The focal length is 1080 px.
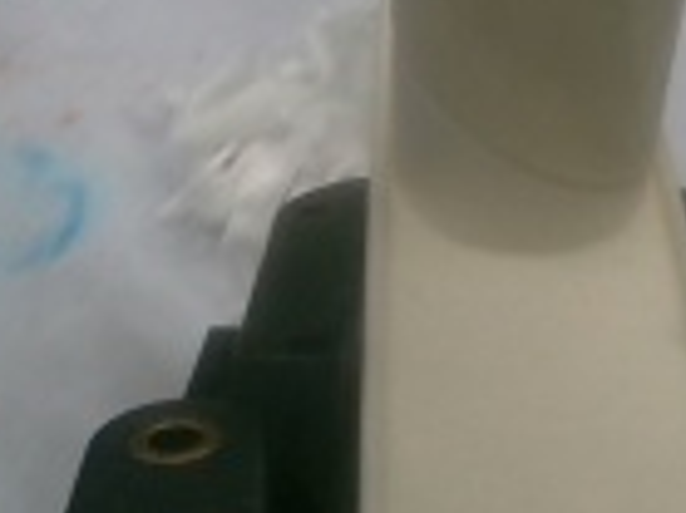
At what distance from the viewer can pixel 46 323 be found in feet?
0.805

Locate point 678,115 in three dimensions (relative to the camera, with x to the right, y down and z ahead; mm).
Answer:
(94, -39, 294)

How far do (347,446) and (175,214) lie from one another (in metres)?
0.192

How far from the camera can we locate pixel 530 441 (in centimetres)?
8.0

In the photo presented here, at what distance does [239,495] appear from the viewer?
0.068 meters

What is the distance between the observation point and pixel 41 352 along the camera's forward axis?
240 millimetres

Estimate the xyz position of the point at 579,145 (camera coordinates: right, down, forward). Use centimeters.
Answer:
(2.0, -0.9, 9.0)

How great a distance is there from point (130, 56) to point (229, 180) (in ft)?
0.183

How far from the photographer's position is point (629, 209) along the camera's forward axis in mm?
94

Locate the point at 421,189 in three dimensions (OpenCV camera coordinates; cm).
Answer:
(0.7, -0.6, 9.5)

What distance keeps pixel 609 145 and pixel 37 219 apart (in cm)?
19.8

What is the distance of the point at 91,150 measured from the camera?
28.0 cm

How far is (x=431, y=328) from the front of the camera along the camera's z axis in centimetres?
8.7

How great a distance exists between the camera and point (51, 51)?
303 millimetres

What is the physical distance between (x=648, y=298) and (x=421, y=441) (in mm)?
23

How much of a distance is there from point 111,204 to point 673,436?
0.679 feet

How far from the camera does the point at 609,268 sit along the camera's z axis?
0.295 ft
